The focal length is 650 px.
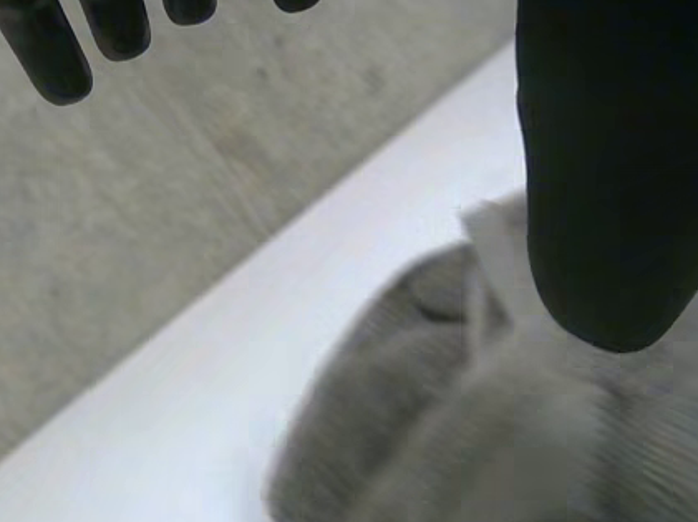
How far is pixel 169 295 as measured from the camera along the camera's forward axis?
2.254 ft

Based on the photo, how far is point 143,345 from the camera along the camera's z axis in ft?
2.221

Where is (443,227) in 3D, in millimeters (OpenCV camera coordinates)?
(73, -27, 517)

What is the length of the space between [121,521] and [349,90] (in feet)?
1.651

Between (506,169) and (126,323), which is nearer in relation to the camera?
(506,169)

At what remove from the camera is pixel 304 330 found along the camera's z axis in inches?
20.06

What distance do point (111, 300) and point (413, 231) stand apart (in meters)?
0.327

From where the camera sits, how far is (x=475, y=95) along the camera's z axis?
0.740 meters

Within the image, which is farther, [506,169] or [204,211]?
[204,211]

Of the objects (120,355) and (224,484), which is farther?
(120,355)

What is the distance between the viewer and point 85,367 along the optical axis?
2.165 ft

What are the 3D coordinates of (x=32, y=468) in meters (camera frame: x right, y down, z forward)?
(-0.287, 0.188, 0.582)

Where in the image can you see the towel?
(518,491)

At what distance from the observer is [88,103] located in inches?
24.25

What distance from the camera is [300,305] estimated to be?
0.548 metres

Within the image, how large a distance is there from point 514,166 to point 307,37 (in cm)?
30.3

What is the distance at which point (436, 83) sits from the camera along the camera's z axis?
0.790m

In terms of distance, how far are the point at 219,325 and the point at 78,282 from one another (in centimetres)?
16.0
